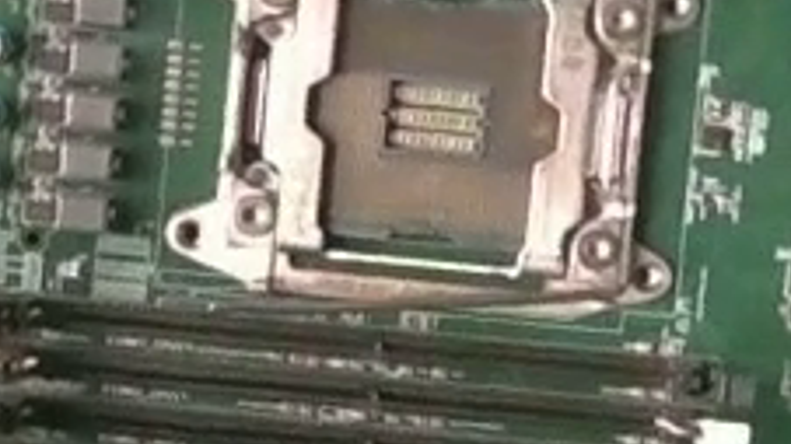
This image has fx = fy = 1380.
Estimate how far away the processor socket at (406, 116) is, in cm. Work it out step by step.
True size ≈ 8.4 cm
Endpoints: (229, 100), (637, 137)
Size in pixels = √((637 − 229)² + (137 − 100)²) = 410 px
Distance = focal length × true size ÷ size in pixels = 1380 × 8.4 ÷ 410 = 28.3 cm
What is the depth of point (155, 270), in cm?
28.8
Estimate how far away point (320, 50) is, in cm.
28.0
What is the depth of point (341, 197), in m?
0.285
